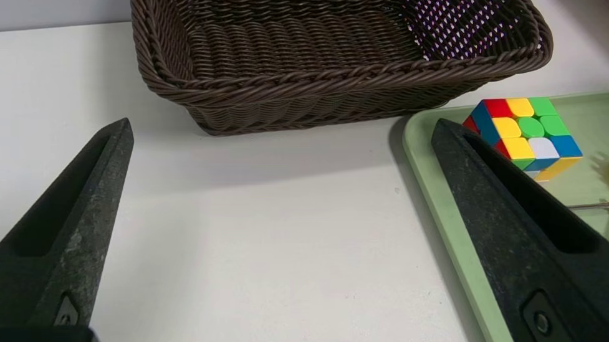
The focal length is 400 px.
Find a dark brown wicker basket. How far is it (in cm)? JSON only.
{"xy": [317, 22], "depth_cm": 42.2}
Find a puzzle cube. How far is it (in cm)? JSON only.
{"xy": [517, 123], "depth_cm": 29.7}
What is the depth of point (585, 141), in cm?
35.5
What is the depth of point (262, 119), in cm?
32.5
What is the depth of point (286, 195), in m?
0.322
